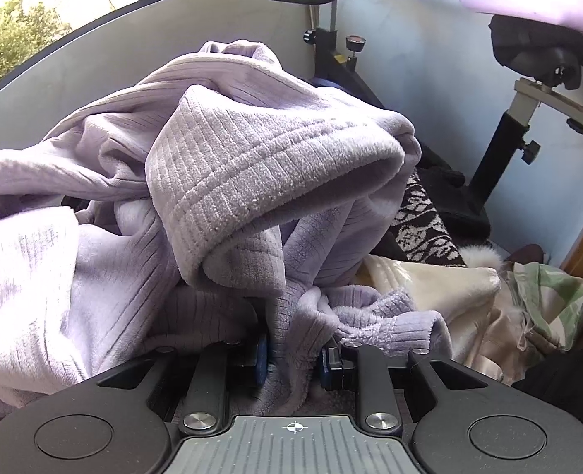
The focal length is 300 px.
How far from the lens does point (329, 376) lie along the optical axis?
3.71 inches

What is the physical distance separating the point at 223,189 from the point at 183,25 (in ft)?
3.668

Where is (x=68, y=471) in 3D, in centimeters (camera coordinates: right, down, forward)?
(-4.1, 4.1, 3.3)

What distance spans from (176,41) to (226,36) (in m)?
0.186

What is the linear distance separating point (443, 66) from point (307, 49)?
0.586 metres

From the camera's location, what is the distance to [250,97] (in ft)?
0.376

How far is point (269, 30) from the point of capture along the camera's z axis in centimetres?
102.2

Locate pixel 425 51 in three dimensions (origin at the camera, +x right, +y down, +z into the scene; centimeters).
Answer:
(43.0, -61.0, 81.8)

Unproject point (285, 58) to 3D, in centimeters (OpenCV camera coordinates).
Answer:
(-2.4, -72.4, 111.6)

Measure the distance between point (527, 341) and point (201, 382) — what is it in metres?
0.266

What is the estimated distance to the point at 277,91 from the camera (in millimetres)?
111

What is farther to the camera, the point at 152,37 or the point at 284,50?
the point at 284,50

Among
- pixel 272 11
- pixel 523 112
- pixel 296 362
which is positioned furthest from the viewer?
pixel 272 11

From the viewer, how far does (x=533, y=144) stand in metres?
0.467

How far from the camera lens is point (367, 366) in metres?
0.079

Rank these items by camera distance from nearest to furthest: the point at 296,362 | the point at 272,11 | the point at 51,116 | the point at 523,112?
the point at 296,362
the point at 523,112
the point at 51,116
the point at 272,11

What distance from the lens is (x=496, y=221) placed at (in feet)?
2.968

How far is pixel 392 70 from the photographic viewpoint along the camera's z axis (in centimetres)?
96.2

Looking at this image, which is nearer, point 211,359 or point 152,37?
point 211,359

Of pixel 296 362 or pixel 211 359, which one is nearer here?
pixel 211 359

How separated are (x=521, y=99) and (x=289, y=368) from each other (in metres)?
0.628

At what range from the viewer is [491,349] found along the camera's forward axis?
21.0cm

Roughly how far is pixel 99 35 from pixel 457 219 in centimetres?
110.6
